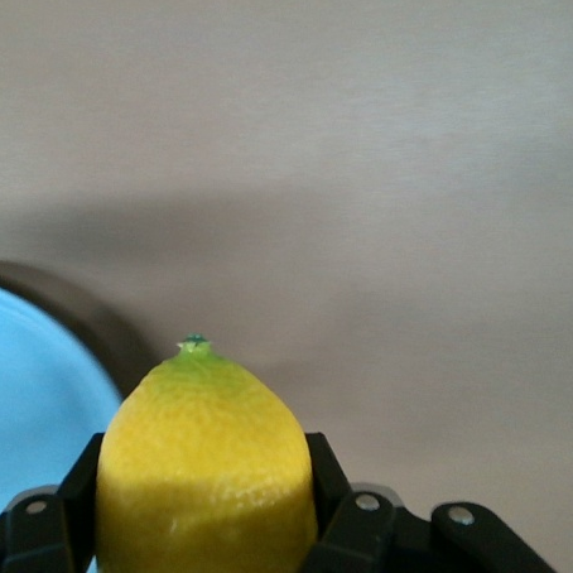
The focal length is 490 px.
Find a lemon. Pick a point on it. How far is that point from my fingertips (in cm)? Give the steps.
Where the fingertips would meet: pixel (210, 449), depth ~ 16.4 cm
Lemon: pixel (205, 477), depth ~ 10.9 cm
Ahead = object depth - fingertip depth = 10.9 - 16.4 = -5.5 cm
Right of the fingertips ~ 0.2 cm
Down from the fingertips ~ -1.4 cm
Total distance = sqrt(ahead**2 + right**2 + down**2) = sqrt((-5.5)**2 + 0.2**2 + (-1.4)**2) = 5.7 cm
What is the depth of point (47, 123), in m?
0.22
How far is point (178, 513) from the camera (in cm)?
10.6
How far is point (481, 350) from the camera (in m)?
0.23
